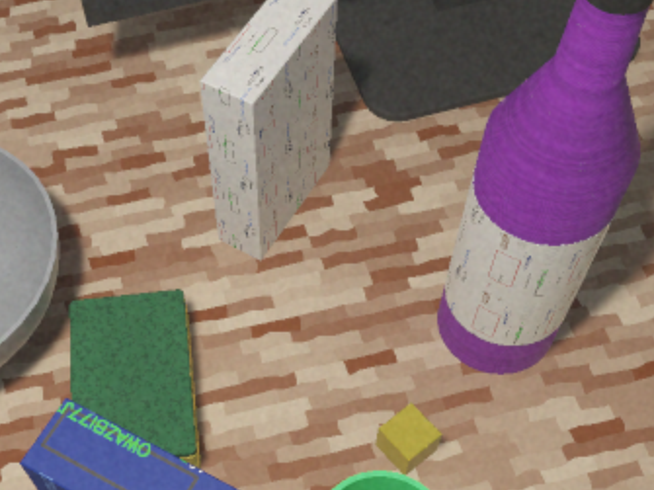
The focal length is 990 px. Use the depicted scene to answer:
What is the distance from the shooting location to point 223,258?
0.69 meters

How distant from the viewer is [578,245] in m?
0.52

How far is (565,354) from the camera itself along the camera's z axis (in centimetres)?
65.4

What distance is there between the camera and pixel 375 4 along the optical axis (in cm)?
80.9

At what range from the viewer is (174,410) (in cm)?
58.5

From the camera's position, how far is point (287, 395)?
63.2 cm

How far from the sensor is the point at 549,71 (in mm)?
469

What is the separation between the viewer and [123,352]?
1.985ft
